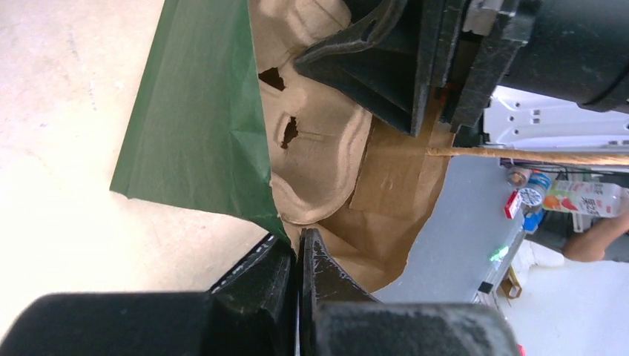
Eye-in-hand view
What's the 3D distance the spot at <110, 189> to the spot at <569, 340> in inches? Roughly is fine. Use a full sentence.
The segment joining the spot at <110, 189> and the spot at <569, 340> has a length of 93 in.
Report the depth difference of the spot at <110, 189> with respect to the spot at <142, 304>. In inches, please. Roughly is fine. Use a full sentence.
Relative to the camera, the spot at <110, 189> is deeper than the spot at <142, 304> by 11 in.
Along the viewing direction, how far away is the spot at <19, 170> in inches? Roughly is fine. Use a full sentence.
The spot at <19, 170> is at a depth of 10 in.
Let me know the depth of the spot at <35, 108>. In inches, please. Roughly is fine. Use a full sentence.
The camera sees the spot at <35, 108> at a depth of 11 in.
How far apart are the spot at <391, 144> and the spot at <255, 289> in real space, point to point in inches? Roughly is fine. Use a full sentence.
The distance of the spot at <391, 144> from the spot at <255, 289> is about 5 in.
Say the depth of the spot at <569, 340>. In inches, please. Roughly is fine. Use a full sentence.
The picture puts the spot at <569, 340> at a depth of 70 in.
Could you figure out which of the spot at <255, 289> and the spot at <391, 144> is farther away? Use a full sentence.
Of the spot at <255, 289> and the spot at <391, 144>, the more distant from the viewpoint is the spot at <391, 144>.
